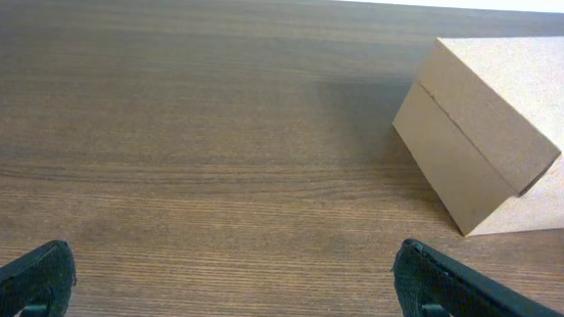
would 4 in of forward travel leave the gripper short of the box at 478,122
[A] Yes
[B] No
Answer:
A
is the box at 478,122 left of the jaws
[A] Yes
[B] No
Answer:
B
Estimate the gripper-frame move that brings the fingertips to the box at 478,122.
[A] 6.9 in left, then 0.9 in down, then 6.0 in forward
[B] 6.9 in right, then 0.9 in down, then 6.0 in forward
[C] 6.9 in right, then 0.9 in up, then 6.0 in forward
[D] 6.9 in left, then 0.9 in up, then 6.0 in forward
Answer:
B
